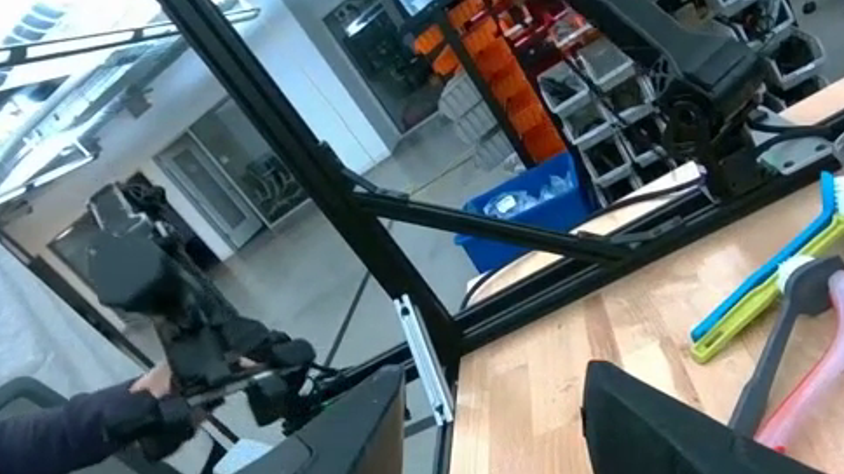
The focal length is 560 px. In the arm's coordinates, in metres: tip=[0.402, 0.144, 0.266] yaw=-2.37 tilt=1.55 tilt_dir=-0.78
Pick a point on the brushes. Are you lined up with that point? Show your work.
Brushes: at (809, 304)
Where the gripper would land if it went straight down: below the image
Error right in the image: about 0.151 m
Error up in the image: about 0.283 m
Image right, in the arm's axes = (cos(yaw), sin(yaw)) = (cos(-2.37), sin(-2.37)) = (-0.717, -0.697)
Image up, in the arm's axes = (-sin(yaw), cos(yaw)) = (0.697, -0.717)
Move = error right * image right + error up * image up = 0.151 * (-0.717, -0.697) + 0.283 * (0.697, -0.717) = (0.089, -0.308) m
Target = tip + move = (0.402, 0.144) + (0.089, -0.308) = (0.491, -0.164) m
Distance to move = sqrt(0.089^2 + (-0.308)^2) = 0.321 m
Lined up (within 0.02 m)? 0.321 >= 0.02, so no
